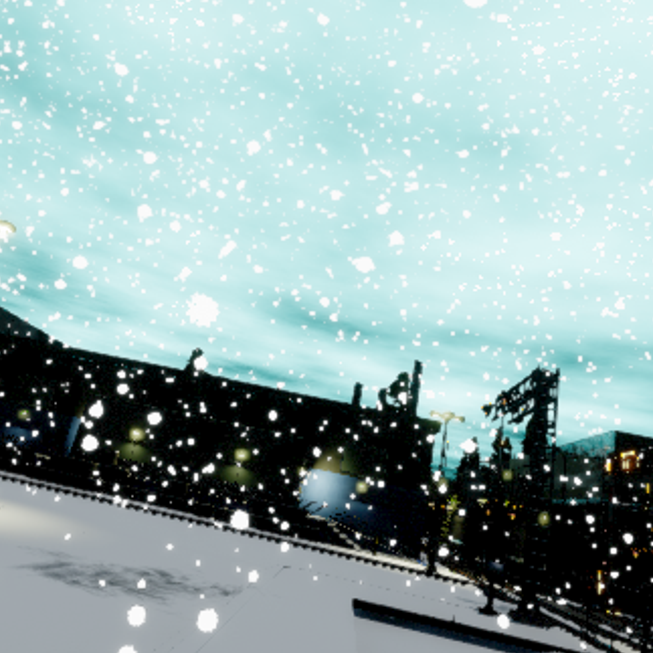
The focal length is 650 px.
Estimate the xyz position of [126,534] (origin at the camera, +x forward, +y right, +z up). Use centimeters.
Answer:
(2725, -802, -803)

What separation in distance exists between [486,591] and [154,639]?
1661 centimetres

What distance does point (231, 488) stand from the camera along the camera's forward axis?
4872 cm

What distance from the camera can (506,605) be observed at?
107 ft

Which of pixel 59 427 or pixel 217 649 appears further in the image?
pixel 59 427

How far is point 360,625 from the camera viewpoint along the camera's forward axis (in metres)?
19.7

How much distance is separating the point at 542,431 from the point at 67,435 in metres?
44.2

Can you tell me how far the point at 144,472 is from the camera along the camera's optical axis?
161 ft

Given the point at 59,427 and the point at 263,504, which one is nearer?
the point at 263,504

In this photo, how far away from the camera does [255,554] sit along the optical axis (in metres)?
30.9

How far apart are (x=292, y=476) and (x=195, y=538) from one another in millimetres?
16907

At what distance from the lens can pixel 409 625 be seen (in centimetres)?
2180

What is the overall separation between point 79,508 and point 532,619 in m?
22.1

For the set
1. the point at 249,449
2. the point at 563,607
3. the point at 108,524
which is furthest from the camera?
the point at 249,449

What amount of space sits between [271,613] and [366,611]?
829cm

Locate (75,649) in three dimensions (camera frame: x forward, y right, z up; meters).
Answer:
(10.36, -3.72, -4.66)

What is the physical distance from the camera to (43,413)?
58.7m

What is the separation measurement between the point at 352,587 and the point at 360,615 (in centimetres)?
252

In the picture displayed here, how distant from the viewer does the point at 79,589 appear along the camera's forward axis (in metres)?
14.7

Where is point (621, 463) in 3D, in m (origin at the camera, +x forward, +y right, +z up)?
(40.16, 17.36, -7.73)

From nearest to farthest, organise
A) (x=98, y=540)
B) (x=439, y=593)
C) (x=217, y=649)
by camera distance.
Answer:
(x=217, y=649) → (x=98, y=540) → (x=439, y=593)

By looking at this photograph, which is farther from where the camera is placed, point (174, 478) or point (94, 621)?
point (174, 478)

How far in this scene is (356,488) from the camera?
56.6 meters
